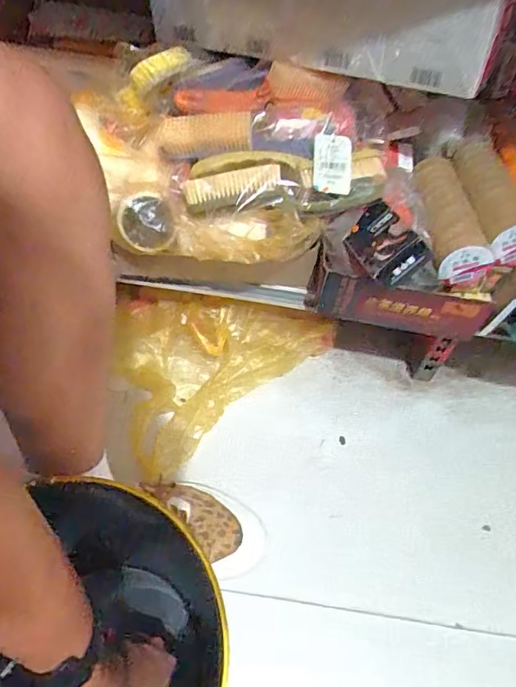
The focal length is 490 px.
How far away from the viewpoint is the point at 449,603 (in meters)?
0.59

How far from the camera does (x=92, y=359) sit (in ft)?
1.29

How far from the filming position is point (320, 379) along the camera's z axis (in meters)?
0.74

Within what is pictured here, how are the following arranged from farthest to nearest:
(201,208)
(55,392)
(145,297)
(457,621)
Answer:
(145,297) → (457,621) → (201,208) → (55,392)

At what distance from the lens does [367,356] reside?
77.1 centimetres

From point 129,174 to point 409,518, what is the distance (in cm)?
55.3

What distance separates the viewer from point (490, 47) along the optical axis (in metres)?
0.51

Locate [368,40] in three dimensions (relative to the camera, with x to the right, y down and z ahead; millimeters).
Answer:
(116, -319, 516)

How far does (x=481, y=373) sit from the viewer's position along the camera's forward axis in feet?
2.54

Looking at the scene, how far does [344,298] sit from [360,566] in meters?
0.33

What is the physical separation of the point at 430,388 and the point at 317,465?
0.731 ft

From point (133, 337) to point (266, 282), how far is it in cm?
23.3

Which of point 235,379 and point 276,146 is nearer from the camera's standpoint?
point 276,146

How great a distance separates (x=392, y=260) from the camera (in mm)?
499

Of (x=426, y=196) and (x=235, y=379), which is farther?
(x=235, y=379)

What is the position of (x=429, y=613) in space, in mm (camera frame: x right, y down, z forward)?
(201, 318, 577)

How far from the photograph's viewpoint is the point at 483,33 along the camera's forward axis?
48.9cm

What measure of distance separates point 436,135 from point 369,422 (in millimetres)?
396

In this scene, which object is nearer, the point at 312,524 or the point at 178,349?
the point at 312,524

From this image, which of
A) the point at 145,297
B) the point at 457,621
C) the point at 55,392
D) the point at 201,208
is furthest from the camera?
the point at 145,297

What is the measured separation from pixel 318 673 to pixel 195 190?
0.54 meters

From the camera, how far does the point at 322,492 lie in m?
0.65

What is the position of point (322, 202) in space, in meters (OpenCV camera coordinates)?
(0.070, -0.153, 0.532)
